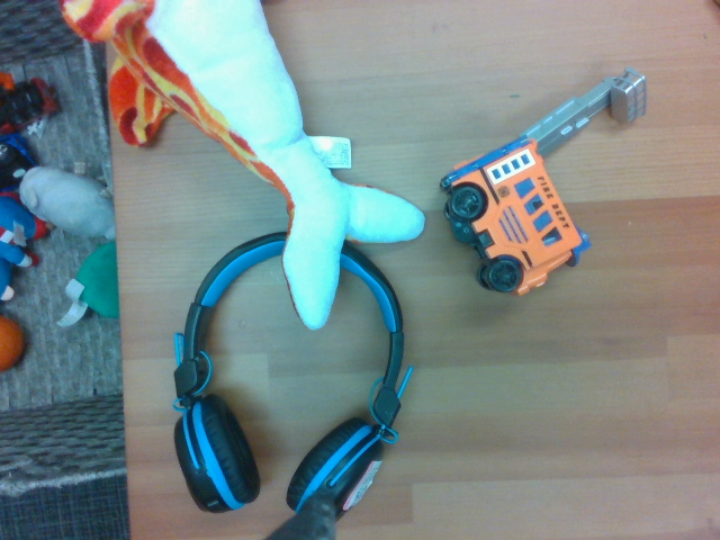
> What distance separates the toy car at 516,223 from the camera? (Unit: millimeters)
About 380 mm.
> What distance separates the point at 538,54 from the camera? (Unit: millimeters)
About 428 mm.
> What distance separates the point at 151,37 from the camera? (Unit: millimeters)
About 357 mm.
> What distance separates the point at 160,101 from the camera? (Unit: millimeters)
About 420 mm.
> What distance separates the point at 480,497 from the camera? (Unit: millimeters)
About 428 mm.
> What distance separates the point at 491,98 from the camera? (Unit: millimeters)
About 429 mm.
